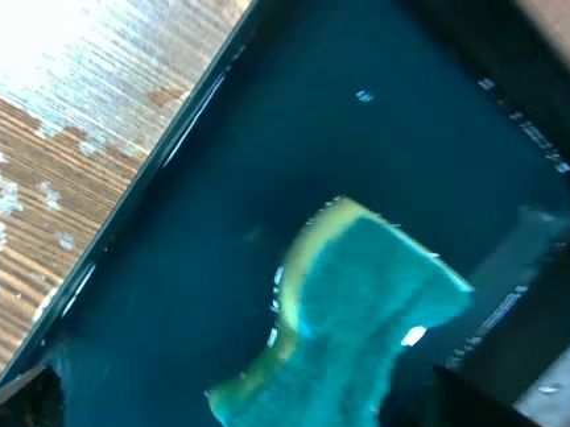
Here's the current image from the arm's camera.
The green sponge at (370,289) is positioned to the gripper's right.
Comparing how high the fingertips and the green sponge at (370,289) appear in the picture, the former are lower.
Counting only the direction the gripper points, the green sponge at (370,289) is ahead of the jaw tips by 6.9 cm.
